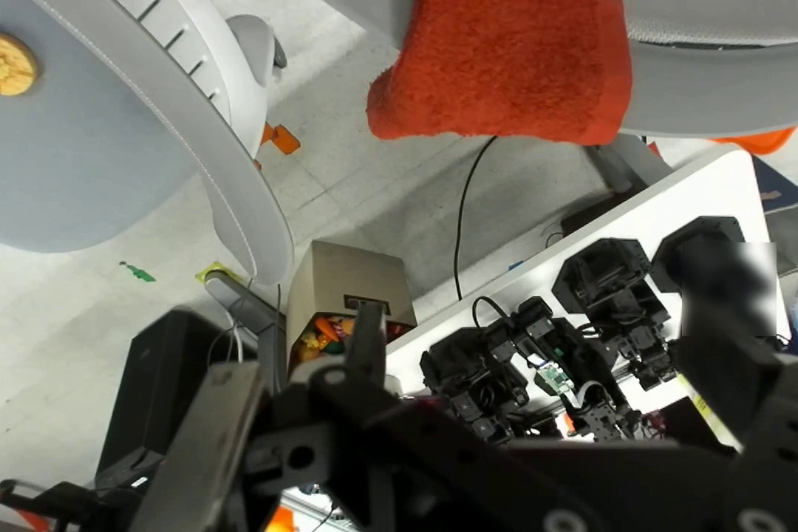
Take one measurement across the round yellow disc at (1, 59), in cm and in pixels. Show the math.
Actual span ≈ 7.2 cm
Endpoints: (1, 33), (1, 94)
Span in pixels = 94 - 33 = 61 px
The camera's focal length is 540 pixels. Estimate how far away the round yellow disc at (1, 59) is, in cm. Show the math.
Distance = focal length × actual span / span in pixels = 540 × 7.2 / 61 = 63.7 cm
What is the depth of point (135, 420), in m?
1.251
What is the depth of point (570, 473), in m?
0.093
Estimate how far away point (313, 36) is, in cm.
112.7
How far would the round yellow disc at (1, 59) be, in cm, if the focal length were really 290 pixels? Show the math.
Distance = focal length × actual span / span in pixels = 290 × 7.2 / 61 = 34.2 cm
